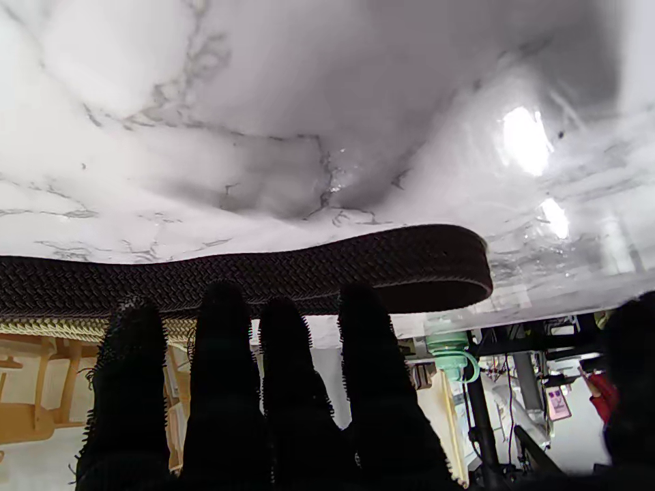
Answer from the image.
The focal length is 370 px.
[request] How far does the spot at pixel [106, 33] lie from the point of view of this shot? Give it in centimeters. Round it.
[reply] Around 9 cm.
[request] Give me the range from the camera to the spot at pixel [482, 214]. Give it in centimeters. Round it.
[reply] About 21 cm.
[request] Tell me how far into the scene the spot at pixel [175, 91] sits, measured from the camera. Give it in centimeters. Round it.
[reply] Somewhere near 11 cm.
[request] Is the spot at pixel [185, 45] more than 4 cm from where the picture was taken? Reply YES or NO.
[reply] YES
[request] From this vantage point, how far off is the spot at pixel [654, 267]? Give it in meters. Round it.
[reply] Maybe 0.39 m.
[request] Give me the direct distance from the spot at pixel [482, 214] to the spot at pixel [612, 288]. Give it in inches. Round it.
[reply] ~15 in
